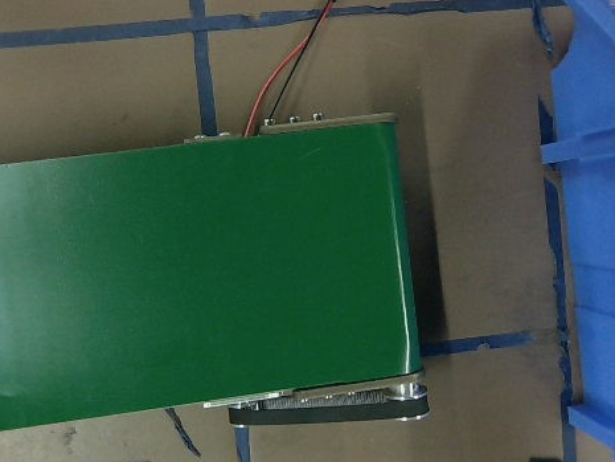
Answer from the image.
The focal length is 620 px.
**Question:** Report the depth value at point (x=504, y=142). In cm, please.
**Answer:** roughly 44.4 cm

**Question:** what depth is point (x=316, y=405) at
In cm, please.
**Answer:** roughly 37.5 cm

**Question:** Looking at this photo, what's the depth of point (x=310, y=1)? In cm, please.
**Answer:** roughly 42.7 cm

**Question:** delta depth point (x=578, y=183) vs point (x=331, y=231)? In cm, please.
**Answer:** roughly 6.0 cm

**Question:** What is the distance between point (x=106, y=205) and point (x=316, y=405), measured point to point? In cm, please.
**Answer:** roughly 17.3 cm

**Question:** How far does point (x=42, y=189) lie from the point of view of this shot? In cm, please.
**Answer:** roughly 34.3 cm

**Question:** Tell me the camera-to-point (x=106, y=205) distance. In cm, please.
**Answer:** roughly 34.7 cm

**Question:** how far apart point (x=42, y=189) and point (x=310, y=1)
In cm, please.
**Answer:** roughly 21.8 cm

